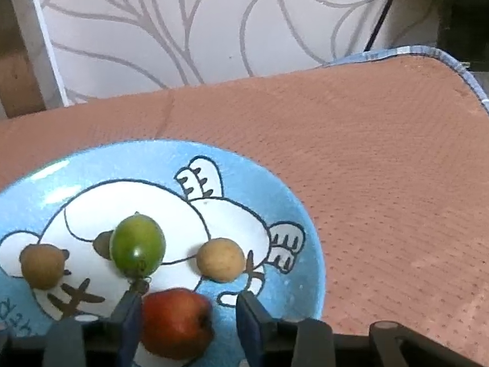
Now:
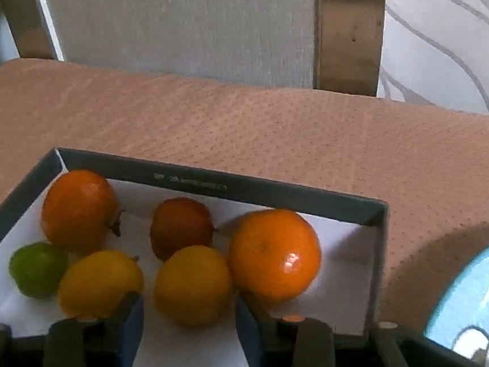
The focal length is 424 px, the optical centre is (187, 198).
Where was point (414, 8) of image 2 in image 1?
[71, 35]
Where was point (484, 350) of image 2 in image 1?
[35, 245]
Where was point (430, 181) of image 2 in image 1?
[40, 156]
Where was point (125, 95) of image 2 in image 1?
out of view
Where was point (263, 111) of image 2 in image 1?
out of view
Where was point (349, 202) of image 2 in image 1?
out of view
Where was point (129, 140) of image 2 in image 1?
out of view
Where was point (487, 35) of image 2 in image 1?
[136, 32]
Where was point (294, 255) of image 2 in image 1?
out of view
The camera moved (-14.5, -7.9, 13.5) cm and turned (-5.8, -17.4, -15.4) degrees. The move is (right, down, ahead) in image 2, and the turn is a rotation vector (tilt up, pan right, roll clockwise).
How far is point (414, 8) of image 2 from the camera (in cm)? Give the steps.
Same point in image 1: (71, 35)
Lens distortion: too large to triangulate
Depth ≈ 32.1 cm
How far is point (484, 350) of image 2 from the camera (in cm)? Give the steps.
Same point in image 1: (35, 245)
Lens distortion: too large to triangulate
Depth ≈ 14.0 cm
